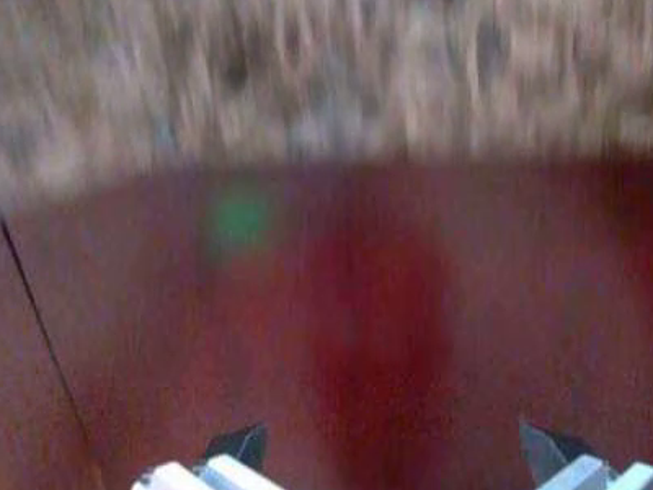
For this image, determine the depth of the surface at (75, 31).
About 359 mm.
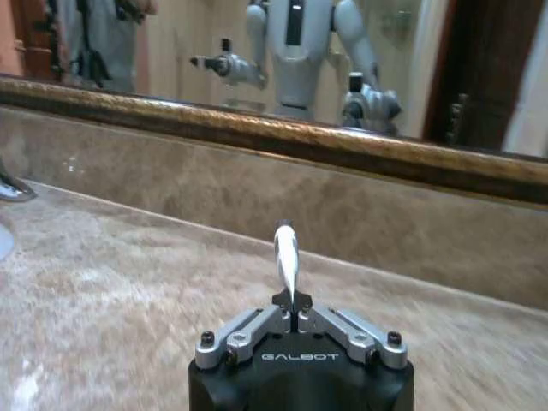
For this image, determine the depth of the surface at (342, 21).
About 1007 mm.
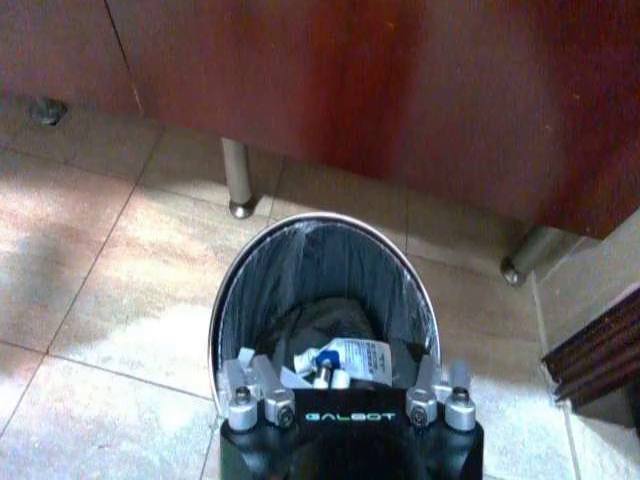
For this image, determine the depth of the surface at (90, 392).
About 523 mm.
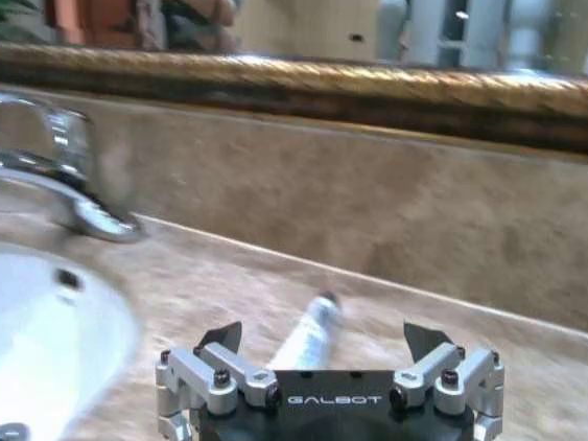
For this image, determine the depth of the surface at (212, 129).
About 453 mm.
